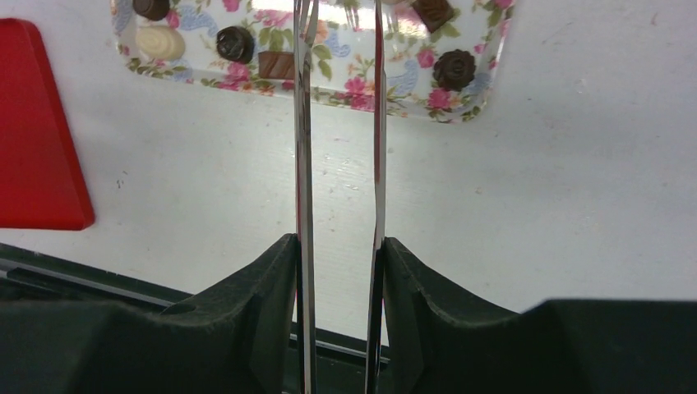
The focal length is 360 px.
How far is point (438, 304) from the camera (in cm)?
7.6
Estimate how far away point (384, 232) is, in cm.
31.2
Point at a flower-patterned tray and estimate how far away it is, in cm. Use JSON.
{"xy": [473, 33], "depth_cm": 24.9}
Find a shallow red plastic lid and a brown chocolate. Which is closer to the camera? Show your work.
Shallow red plastic lid: at (44, 197), depth ≈ 37.2 cm
Brown chocolate: at (277, 63), depth ≈ 26.7 cm
Compare the depths: 26.7 < 37.2
Answer: brown chocolate
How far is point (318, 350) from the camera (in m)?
0.372
